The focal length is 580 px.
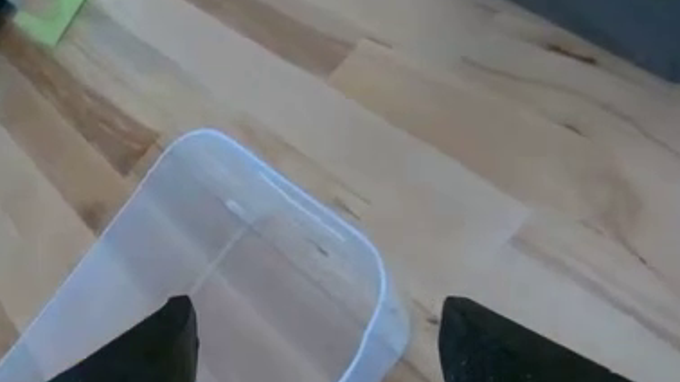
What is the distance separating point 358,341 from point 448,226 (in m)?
0.075

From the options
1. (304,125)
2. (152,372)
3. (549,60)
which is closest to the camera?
(152,372)

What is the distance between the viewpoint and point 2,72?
0.508m

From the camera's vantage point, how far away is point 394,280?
307 millimetres

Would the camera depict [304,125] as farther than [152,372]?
Yes

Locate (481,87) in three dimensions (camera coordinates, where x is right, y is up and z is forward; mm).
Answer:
(76, 56, 335)

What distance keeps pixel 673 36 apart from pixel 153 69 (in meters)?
0.328

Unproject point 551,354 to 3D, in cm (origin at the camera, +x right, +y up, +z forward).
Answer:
(2.9, -2.3, 8.4)

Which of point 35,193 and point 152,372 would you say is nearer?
point 152,372

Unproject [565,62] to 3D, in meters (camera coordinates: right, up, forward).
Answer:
(0.116, 0.066, 0.324)

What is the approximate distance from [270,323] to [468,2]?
219 mm

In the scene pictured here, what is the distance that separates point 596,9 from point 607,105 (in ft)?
0.152

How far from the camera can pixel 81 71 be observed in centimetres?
46.6

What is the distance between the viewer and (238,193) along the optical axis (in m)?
0.345

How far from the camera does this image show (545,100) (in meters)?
0.319

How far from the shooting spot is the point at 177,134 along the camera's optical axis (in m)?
0.401

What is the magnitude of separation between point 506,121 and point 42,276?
0.324 m

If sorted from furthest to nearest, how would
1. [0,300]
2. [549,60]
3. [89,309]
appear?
[0,300] → [549,60] → [89,309]

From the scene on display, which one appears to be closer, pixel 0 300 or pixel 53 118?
pixel 0 300

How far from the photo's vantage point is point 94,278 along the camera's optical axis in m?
0.286

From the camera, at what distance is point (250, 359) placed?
315 millimetres

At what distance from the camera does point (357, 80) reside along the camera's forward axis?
36.6 cm

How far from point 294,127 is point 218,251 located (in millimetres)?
91
